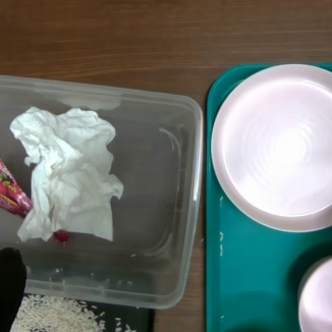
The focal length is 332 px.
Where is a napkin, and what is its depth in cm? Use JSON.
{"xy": [66, 173], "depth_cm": 32.7}
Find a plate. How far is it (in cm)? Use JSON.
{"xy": [295, 147], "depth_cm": 38.4}
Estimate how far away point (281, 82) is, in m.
0.39
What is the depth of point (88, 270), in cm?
36.8
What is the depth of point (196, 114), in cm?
29.4
